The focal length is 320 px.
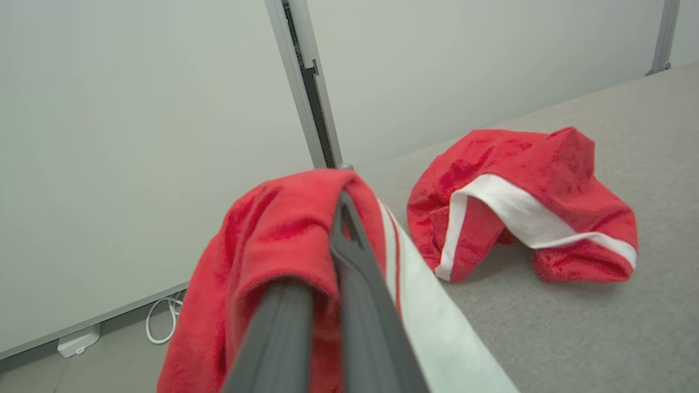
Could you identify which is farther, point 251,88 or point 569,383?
point 251,88

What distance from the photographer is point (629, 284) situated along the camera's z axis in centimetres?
24.6

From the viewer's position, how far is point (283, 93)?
26.19 inches

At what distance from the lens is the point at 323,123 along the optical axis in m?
0.73

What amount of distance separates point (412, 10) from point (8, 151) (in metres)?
0.85

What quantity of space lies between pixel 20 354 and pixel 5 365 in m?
0.04

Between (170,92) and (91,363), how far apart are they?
0.69 metres

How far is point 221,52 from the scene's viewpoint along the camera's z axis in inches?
23.15

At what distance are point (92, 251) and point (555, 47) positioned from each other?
1242mm

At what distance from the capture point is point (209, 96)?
61.5 cm

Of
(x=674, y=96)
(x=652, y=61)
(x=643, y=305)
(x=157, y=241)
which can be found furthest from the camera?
(x=652, y=61)

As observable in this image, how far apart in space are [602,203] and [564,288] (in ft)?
0.24

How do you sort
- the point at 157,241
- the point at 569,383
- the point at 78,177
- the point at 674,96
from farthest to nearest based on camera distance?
the point at 157,241 > the point at 78,177 > the point at 674,96 > the point at 569,383

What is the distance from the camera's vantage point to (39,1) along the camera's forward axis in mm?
454

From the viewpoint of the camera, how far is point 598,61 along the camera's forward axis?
0.91 meters

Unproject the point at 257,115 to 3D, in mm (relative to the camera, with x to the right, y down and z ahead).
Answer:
(-199, -173, 668)

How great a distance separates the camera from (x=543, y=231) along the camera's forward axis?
0.780 ft

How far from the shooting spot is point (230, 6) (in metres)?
0.56

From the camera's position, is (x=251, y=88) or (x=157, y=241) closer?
(x=251, y=88)

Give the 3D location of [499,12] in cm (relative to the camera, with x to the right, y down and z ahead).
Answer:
(35.0, -43.0, 73.7)

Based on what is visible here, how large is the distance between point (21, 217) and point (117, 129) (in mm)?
275

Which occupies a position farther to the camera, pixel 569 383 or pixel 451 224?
pixel 451 224

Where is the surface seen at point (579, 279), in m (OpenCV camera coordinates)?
(0.168, 0.061, 0.241)
